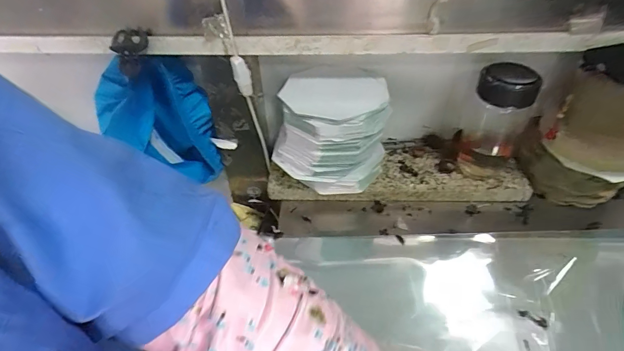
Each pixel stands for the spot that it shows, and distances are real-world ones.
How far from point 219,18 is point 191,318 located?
1.612ft

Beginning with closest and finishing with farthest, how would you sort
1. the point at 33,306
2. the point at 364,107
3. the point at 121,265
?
the point at 33,306 → the point at 121,265 → the point at 364,107

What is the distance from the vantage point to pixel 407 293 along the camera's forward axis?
0.560m

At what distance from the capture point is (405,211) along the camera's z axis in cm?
63.1

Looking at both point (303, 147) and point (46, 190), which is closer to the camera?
point (46, 190)

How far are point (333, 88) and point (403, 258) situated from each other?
0.923 ft

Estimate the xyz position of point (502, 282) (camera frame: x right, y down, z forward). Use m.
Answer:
(0.277, 0.155, 0.550)

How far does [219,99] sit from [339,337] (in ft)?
1.676

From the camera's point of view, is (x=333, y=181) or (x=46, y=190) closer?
(x=46, y=190)

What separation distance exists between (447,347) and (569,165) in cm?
36.4

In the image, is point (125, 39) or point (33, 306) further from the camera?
point (125, 39)

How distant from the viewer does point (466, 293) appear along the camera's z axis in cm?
55.1

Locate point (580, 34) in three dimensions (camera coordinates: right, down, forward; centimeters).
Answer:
(45.1, -23.6, 63.3)

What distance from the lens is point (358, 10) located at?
0.581 metres

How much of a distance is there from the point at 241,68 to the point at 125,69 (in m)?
0.175

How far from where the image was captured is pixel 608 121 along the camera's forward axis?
563 mm

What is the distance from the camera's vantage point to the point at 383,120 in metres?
0.569

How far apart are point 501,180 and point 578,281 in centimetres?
18.6

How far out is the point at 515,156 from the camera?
0.733 m

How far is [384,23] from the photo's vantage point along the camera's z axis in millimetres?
575

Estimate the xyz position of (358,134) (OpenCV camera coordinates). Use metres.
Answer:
(0.066, -0.057, 0.533)

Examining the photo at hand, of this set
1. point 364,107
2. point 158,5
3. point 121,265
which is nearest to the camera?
point 121,265

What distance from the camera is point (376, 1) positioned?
1.915 ft
